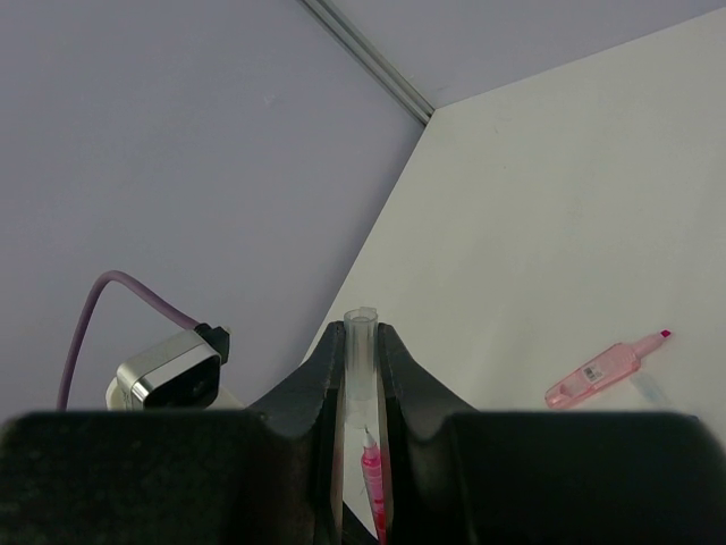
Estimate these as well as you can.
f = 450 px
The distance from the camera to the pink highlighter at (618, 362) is 37.0 cm.
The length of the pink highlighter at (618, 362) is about 11.7 cm.
